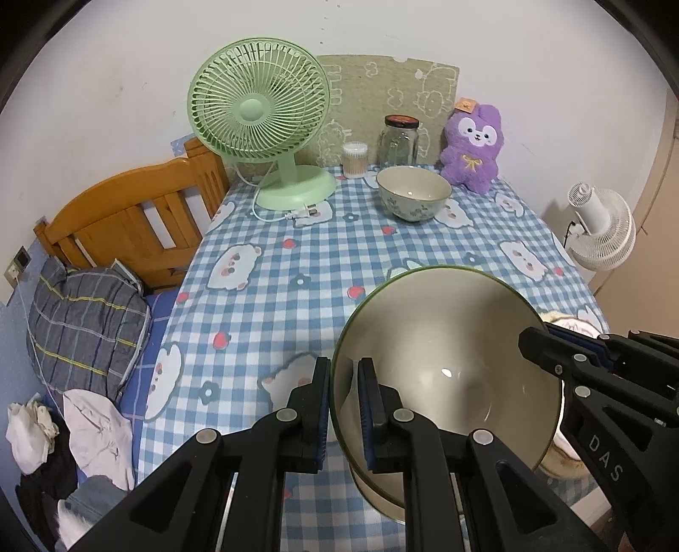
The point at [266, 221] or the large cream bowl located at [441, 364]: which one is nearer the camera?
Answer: The large cream bowl located at [441, 364]
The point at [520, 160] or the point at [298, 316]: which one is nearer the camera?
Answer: The point at [298, 316]
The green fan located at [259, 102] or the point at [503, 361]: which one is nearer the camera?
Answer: The point at [503, 361]
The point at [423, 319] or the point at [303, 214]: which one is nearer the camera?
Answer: The point at [423, 319]
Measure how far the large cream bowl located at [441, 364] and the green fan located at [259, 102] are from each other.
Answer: About 365 mm
